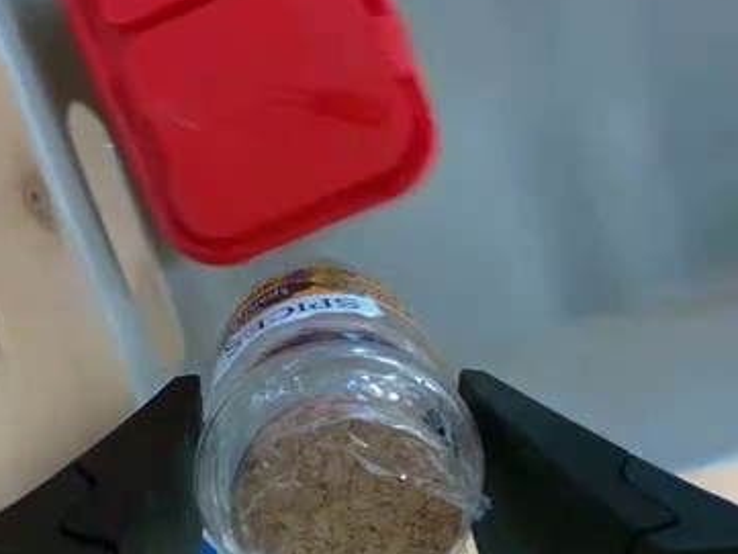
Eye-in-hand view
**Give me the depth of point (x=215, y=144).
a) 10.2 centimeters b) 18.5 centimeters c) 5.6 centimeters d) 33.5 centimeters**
a

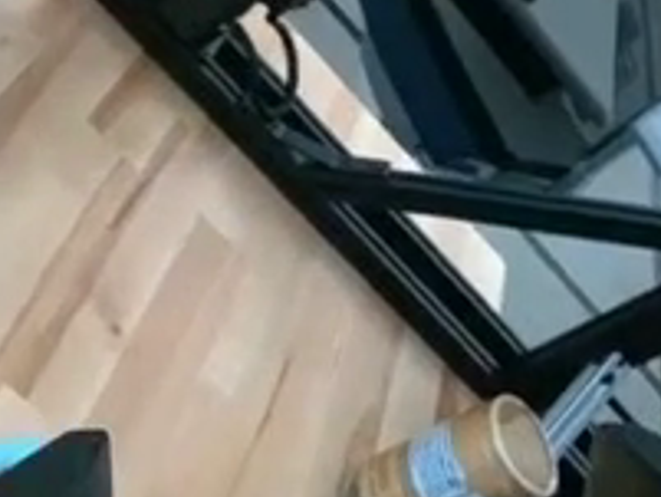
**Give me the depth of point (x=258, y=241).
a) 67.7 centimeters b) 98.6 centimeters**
a

